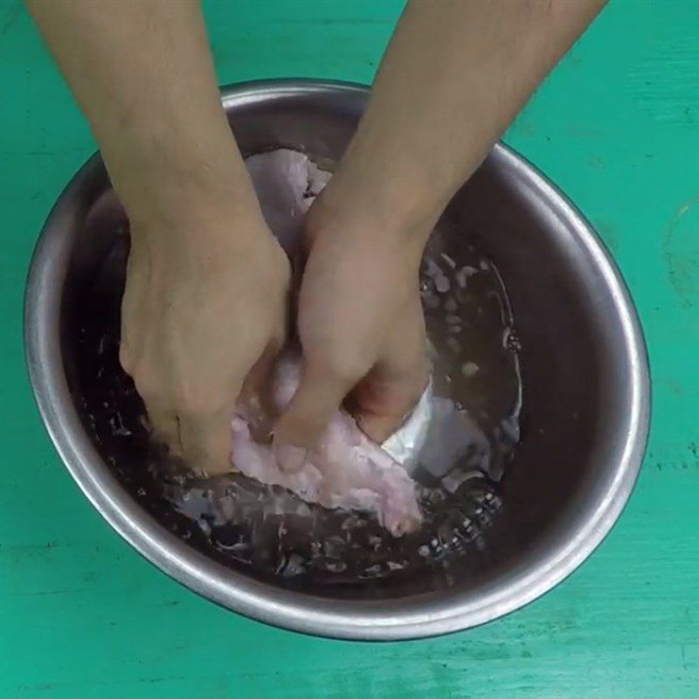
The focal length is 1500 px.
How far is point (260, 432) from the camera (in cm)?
84.2
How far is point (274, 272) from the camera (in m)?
0.762
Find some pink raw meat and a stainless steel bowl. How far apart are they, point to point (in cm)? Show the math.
Pink raw meat: pixel (332, 465), depth ≈ 85.1 cm
Stainless steel bowl: pixel (554, 378), depth ≈ 89.5 cm
Gap across the image ≈ 14.0 cm
Depth gap = 89.5 − 85.1 = 4.4 cm
Distance = √(gap across the image² + depth gap²) = √(14.0² + 4.4²) = 14.7 cm
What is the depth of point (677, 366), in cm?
94.7
